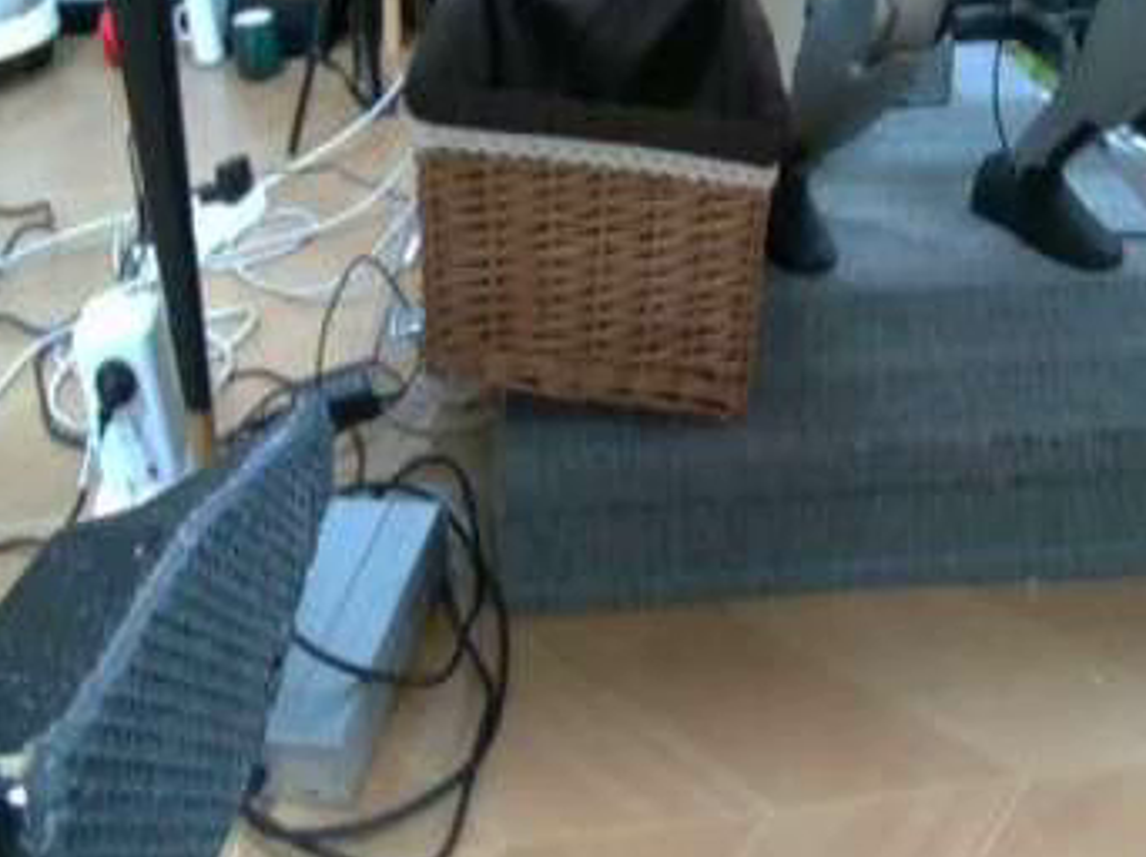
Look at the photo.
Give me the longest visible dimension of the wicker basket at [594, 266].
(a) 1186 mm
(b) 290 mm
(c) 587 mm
b
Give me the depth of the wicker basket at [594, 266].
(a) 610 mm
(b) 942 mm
b
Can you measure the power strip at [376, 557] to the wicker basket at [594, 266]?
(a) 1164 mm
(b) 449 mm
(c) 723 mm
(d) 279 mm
d
